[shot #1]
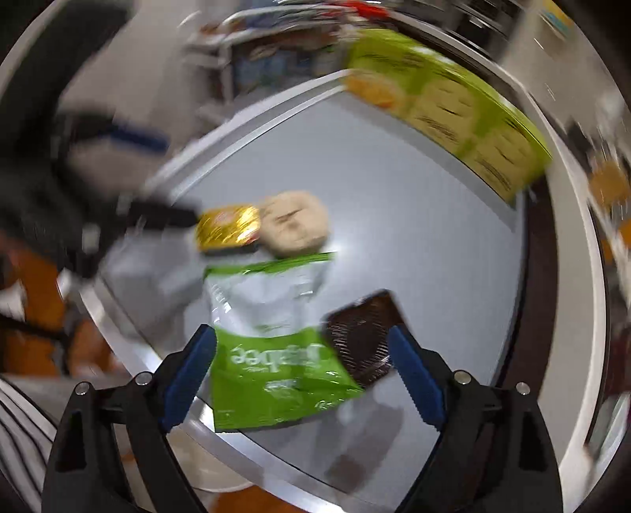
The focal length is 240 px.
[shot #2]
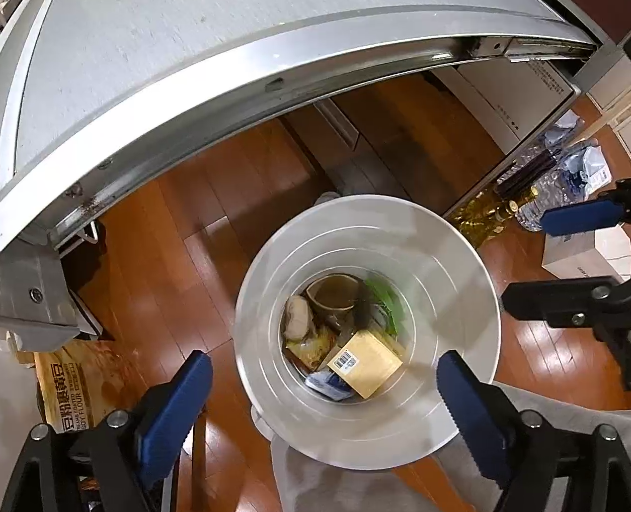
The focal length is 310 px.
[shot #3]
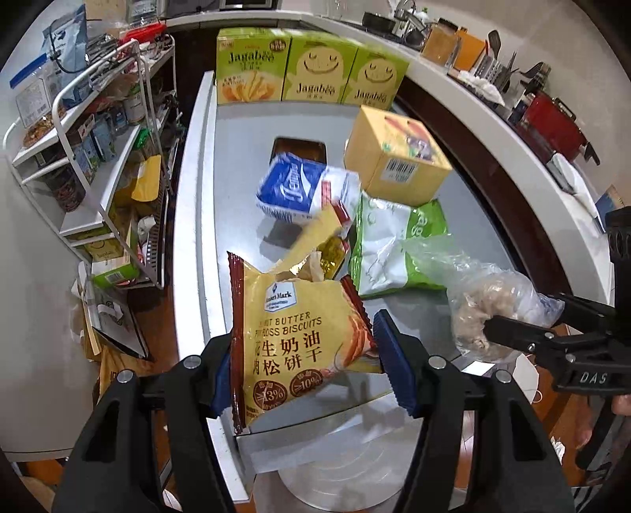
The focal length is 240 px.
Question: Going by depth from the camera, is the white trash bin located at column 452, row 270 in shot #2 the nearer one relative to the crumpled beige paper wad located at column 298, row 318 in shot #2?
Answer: yes

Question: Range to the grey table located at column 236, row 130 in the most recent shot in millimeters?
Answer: 269

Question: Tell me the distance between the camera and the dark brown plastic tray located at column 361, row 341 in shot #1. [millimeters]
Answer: 144

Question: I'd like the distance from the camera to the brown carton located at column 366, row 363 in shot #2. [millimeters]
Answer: 387

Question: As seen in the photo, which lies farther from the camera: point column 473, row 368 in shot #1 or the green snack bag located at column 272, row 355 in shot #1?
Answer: point column 473, row 368 in shot #1

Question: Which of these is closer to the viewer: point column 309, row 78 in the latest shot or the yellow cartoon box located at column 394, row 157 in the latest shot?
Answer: yellow cartoon box located at column 394, row 157 in the latest shot

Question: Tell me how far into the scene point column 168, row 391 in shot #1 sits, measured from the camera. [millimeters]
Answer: 66

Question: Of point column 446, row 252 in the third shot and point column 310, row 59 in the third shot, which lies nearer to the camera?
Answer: point column 446, row 252 in the third shot

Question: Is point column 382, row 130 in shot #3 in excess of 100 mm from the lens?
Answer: yes

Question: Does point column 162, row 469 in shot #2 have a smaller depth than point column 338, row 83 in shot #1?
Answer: yes

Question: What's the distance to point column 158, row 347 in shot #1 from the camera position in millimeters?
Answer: 153

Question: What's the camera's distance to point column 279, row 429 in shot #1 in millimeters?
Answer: 142

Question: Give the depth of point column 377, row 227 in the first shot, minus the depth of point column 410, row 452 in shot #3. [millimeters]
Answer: 85

